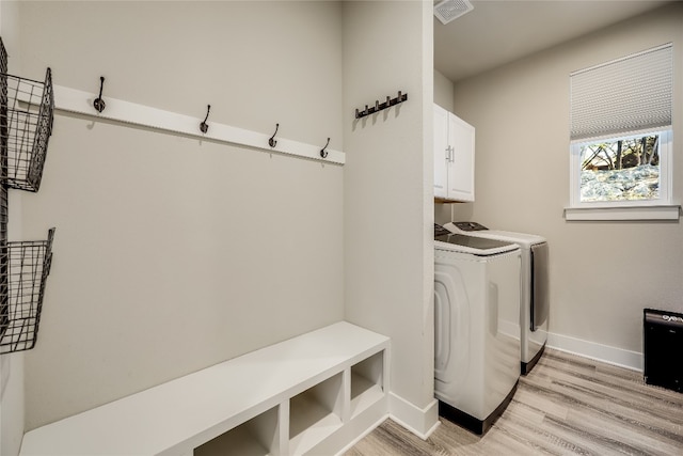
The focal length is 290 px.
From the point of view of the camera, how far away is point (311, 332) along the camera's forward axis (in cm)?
184

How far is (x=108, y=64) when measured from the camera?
1.15 metres

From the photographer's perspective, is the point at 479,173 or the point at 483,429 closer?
the point at 483,429

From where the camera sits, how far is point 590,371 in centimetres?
223

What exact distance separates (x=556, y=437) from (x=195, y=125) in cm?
248

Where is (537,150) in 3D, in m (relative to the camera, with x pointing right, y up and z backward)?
(1.87, 0.75, -2.74)

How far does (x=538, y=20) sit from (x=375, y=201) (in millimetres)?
2080

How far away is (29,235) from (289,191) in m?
1.09

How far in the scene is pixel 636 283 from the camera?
225 centimetres

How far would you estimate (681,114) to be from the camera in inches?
82.0

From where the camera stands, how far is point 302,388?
1.29 metres

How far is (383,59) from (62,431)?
2276 mm

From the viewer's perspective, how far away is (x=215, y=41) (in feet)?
4.72

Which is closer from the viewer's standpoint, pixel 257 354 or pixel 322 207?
pixel 257 354

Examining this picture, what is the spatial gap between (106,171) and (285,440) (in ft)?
4.42

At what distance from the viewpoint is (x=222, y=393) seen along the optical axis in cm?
122

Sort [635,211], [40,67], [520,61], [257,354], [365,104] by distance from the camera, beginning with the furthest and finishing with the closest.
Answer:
1. [520,61]
2. [635,211]
3. [365,104]
4. [257,354]
5. [40,67]

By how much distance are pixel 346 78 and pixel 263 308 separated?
5.35 feet

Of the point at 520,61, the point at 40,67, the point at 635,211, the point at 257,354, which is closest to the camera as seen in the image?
the point at 40,67

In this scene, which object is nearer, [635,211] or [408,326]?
[408,326]

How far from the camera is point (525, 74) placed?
9.18ft

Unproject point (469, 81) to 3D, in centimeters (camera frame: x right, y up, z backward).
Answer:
(143, 164, -321)

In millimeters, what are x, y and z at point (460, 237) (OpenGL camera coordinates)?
(858, -69, -2062)
